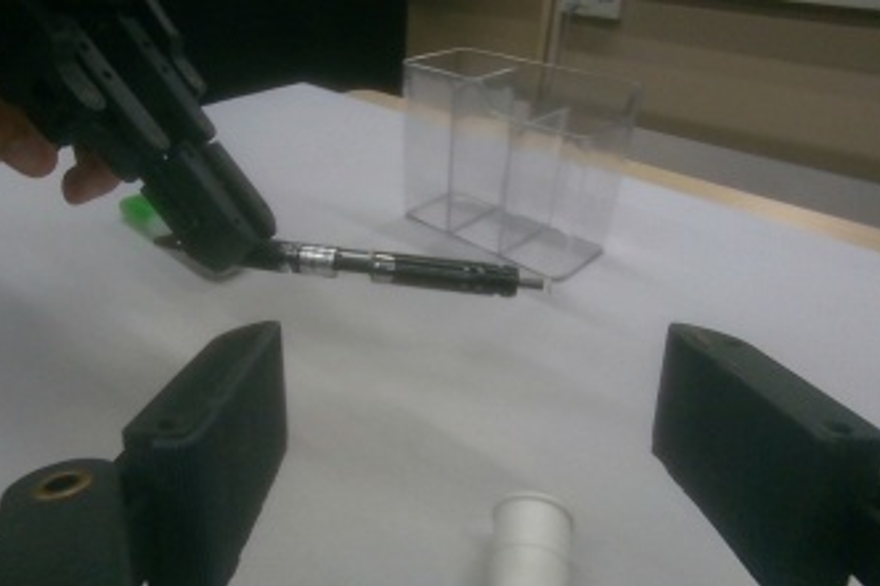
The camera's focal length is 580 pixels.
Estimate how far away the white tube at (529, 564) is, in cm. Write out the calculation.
Physical span ~ 2.2 cm
Opposite edges: (491, 564), (568, 564)
Apparent span = 568 - 491 = 77 px
Distance = focal length * physical span / apparent span = 580 * 2.2 / 77 = 16.6 cm
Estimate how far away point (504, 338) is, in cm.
29.4
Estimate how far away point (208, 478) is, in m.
0.07
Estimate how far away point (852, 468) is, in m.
0.07
